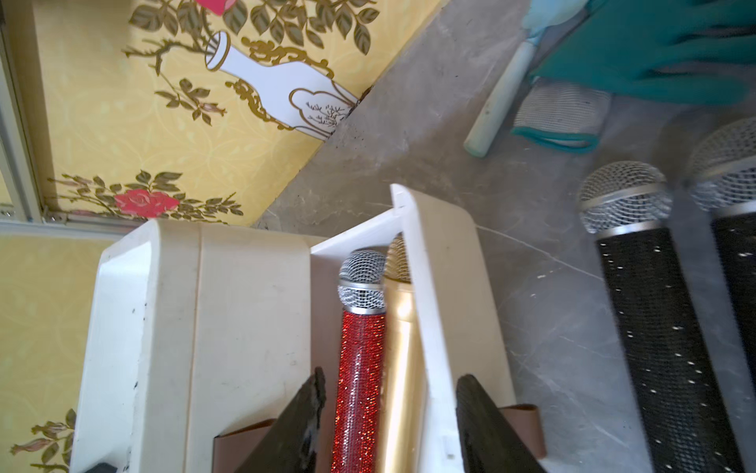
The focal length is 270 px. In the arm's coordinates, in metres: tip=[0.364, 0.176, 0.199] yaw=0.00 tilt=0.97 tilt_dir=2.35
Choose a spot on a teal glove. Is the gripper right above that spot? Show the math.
Teal glove: pixel (636, 36)
Going straight down, the gripper lands at: (550, 331)
Error right in the picture: about 0.078 m
Error up in the picture: about 0.201 m
Picture right, in the arm's axes = (cos(yaw), sin(yaw)) = (cos(0.00), sin(0.00)) = (1.000, 0.000)
Picture up, in the arm's axes = (-sin(yaw), cos(yaw)) = (0.000, 1.000)
Move = error right * picture right + error up * picture up = 0.078 * (1.000, 0.000) + 0.201 * (0.000, 1.000) = (0.078, 0.201) m
Goal = tip + move = (0.364, 0.176) + (0.078, 0.201) = (0.442, 0.377) m
Distance to move = sqrt(0.078^2 + 0.201^2) = 0.216 m
Lined up (within 0.02 m)? 0.216 >= 0.02, so no
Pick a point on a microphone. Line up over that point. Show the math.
Microphone: pixel (626, 196)
Going straight down, the gripper lands at: (550, 331)
Error right in the picture: about 0.062 m
Error up in the picture: about 0.088 m
Picture right, in the arm's axes = (cos(yaw), sin(yaw)) = (cos(0.00), sin(0.00)) = (1.000, 0.000)
Picture up, in the arm's axes = (-sin(yaw), cos(yaw)) = (0.000, 1.000)
Move = error right * picture right + error up * picture up = 0.062 * (1.000, 0.000) + 0.088 * (0.000, 1.000) = (0.062, 0.088) m
Goal = tip + move = (0.364, 0.176) + (0.062, 0.088) = (0.426, 0.264) m
Distance to move = sqrt(0.062^2 + 0.088^2) = 0.108 m
Lined up before the move (within 0.02 m)? 0.108 >= 0.02, so no
